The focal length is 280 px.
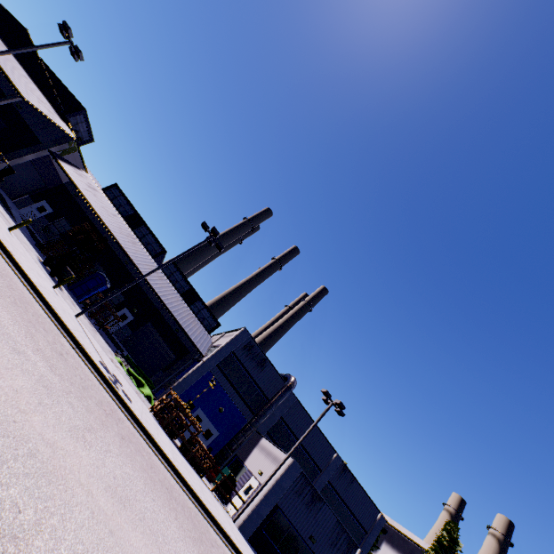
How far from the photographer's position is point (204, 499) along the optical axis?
13618 mm

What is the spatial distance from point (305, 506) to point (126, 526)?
17.6 meters

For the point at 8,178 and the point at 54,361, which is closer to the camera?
the point at 54,361

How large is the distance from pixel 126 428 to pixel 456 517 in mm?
65064

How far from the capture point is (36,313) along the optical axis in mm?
10599

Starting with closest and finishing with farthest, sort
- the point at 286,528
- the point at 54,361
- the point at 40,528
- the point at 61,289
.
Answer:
the point at 40,528
the point at 54,361
the point at 286,528
the point at 61,289

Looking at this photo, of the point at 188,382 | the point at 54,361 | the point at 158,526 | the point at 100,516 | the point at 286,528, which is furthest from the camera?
the point at 188,382

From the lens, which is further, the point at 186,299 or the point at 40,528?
the point at 186,299

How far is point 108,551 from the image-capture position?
4591mm

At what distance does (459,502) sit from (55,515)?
70136 mm

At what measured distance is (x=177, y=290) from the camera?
36.6 meters

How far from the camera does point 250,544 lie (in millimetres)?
17159

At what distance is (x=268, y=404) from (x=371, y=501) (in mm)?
15818

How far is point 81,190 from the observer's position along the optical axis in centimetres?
2659

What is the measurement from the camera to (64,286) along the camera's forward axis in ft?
76.5

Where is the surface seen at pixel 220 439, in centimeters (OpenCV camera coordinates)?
(-508, 1447, 2516)

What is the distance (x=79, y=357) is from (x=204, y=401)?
15639 mm

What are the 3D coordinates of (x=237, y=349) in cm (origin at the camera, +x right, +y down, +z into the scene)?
(-384, 713, 2763)

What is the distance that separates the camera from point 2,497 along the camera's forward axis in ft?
11.3

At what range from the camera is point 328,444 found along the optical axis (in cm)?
2912

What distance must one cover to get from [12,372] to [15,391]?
639mm

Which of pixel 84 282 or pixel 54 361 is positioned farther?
pixel 84 282

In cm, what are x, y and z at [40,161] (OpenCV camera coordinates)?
(-2249, -1093, 2692)
